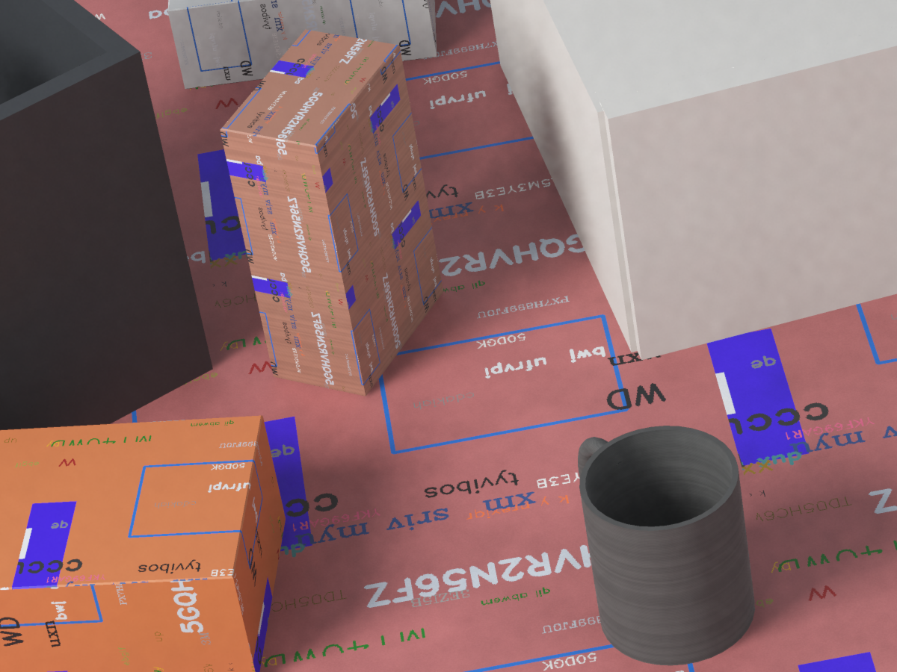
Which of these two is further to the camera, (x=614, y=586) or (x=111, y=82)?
(x=111, y=82)

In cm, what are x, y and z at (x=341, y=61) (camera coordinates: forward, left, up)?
(209.1, 5.8, 15.0)

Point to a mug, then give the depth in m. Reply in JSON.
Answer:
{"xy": [673, 567], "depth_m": 1.894}

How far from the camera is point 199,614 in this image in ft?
6.364

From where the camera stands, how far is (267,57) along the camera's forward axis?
7.843 ft

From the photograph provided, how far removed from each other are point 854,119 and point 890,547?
0.242 meters

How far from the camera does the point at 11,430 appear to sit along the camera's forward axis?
6.690 ft

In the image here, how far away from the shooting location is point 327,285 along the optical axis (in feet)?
6.875

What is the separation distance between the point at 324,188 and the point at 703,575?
0.313 m

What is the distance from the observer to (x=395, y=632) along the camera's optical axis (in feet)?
6.508

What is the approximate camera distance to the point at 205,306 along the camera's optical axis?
7.300 ft

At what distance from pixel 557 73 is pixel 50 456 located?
366 millimetres

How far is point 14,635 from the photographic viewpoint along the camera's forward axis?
6.429 ft

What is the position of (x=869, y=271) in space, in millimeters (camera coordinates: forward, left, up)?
(2131, -234, 36)

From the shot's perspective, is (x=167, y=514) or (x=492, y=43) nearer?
(x=167, y=514)

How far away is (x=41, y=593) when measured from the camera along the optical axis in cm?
193.9

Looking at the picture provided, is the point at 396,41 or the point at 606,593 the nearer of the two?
the point at 606,593

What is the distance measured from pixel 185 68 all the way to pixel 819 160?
489 millimetres
